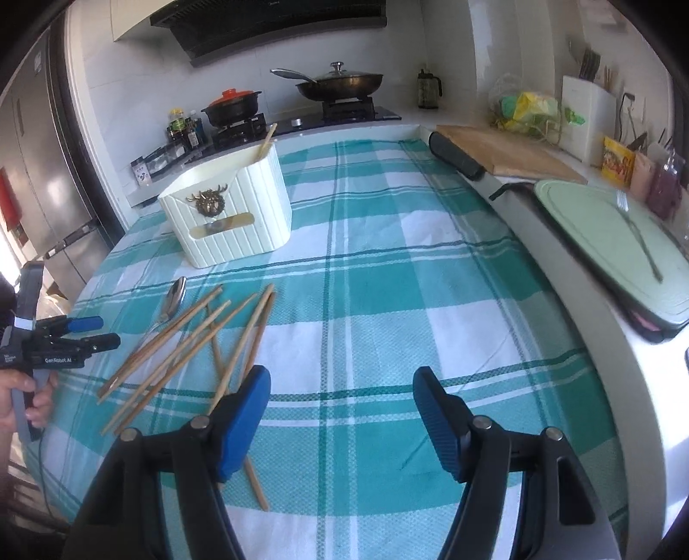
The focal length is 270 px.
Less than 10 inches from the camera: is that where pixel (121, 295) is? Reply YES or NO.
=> NO
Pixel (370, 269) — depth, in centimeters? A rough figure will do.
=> Somewhere near 29 centimeters.
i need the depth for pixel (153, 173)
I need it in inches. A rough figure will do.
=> It's 29 inches away.
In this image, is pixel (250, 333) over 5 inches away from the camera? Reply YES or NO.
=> YES
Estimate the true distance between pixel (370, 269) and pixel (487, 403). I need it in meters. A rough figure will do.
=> About 0.19 meters.
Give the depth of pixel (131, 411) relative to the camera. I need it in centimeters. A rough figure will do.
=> Pixel (131, 411) sits about 20 centimeters away.
